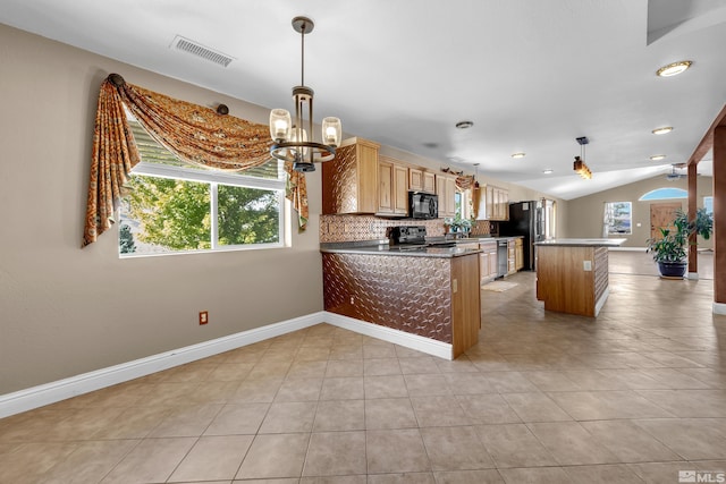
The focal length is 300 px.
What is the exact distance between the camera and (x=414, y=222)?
5352 millimetres

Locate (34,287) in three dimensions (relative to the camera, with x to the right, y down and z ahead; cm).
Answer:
(-220, 30, 203)

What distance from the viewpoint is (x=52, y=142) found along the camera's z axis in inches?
82.4

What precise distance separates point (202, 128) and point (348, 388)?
2.51 metres

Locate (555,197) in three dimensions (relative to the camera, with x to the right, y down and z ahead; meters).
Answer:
(8.11, -1.87, 12.82)

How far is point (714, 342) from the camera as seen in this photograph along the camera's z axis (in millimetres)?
2898

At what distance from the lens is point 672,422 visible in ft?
5.70

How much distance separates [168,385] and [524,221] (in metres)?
8.07

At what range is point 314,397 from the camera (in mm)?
2107

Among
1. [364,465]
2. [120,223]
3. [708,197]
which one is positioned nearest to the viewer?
[364,465]

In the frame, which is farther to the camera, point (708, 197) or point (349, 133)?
point (708, 197)

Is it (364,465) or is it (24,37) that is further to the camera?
(24,37)

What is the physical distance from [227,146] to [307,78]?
0.98 meters

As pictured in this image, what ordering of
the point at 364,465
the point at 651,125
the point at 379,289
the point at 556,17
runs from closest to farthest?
the point at 364,465 → the point at 556,17 → the point at 379,289 → the point at 651,125

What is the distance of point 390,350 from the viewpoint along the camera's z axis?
2.90 metres

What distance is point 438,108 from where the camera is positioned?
3336mm

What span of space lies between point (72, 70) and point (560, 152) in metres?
6.41

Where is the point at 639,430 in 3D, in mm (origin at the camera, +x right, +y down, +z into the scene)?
(1522, 1038, 1674)

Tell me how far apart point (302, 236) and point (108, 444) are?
237 cm

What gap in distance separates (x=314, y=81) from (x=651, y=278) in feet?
25.8

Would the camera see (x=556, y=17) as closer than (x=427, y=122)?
Yes

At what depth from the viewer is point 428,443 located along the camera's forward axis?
5.31 feet

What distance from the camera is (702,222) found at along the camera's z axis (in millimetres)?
5871
